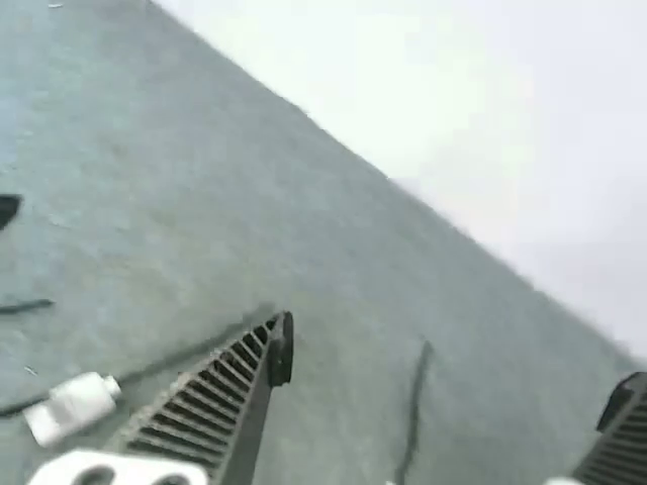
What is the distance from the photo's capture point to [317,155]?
0.499m

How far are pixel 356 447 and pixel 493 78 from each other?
0.330m

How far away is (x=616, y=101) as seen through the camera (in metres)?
0.349

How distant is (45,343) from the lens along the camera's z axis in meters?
0.347

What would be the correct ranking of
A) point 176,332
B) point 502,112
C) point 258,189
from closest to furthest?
point 176,332, point 502,112, point 258,189

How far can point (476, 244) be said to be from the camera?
1.626ft

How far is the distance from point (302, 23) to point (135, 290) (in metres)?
0.315

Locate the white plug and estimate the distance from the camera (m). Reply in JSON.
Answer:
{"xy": [72, 404], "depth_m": 0.331}

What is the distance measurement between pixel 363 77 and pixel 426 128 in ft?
0.277

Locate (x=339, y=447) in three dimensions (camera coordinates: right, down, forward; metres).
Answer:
(0.004, 0.162, 0.362)

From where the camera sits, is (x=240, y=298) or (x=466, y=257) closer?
(x=240, y=298)

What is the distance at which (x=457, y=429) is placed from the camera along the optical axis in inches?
15.44

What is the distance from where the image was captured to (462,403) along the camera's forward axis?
0.405 meters

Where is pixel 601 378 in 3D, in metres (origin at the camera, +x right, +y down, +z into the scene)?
(0.263, 0.133, 0.451)

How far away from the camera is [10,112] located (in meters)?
0.434

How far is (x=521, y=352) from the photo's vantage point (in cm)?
44.4

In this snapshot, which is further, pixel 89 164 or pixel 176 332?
pixel 89 164

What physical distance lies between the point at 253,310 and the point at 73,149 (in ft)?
0.759
